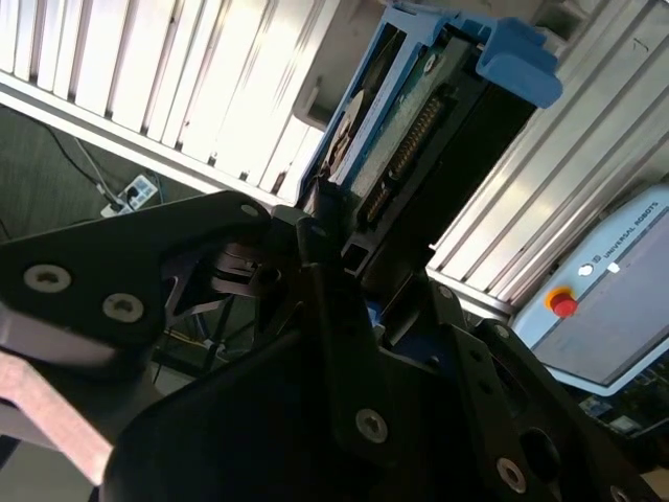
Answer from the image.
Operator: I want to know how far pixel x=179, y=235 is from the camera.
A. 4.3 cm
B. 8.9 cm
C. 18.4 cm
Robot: B
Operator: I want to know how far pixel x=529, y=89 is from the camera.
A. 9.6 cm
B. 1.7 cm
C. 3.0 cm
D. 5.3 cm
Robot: A
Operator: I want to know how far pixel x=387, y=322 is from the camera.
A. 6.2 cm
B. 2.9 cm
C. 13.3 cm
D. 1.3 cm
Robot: C
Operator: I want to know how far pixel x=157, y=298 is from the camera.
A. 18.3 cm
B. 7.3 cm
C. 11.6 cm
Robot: B
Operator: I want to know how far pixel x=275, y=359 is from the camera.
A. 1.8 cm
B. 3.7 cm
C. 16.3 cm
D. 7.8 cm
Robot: D
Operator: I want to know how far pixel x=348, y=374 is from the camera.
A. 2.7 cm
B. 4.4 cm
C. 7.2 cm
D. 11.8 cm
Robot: C
